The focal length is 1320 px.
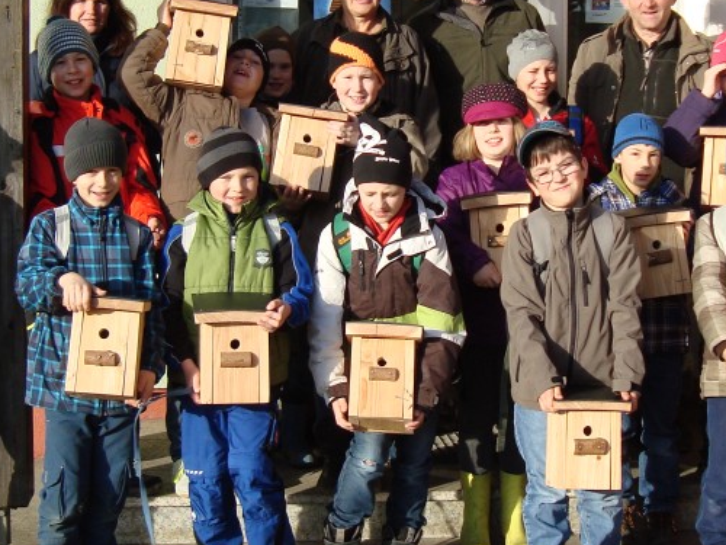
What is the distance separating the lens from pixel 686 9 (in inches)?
260

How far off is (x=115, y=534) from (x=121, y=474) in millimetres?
402

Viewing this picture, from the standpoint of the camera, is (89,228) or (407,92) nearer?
(89,228)

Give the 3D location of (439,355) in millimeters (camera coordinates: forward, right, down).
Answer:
(4404, 254, 274)

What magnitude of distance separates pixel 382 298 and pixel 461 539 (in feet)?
3.88

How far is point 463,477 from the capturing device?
5007 millimetres

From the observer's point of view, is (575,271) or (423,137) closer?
(575,271)

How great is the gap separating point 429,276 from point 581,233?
21.1 inches

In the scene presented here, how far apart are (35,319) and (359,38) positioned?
1.76 m

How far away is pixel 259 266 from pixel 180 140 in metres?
0.83

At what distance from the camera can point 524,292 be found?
444cm

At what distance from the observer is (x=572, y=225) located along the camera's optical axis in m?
4.45

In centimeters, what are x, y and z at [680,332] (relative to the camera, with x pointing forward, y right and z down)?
(485, 117, 22)

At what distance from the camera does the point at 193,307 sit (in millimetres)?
4339

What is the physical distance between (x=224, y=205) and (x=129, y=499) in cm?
158

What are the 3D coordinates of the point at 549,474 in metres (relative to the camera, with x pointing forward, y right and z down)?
(4.30, 0.61, 0.65)

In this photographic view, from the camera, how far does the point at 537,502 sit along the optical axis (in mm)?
4574

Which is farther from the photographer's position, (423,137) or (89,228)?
(423,137)

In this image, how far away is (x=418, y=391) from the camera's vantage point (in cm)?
440

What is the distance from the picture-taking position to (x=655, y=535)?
508cm

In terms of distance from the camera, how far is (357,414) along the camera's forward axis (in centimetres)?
432
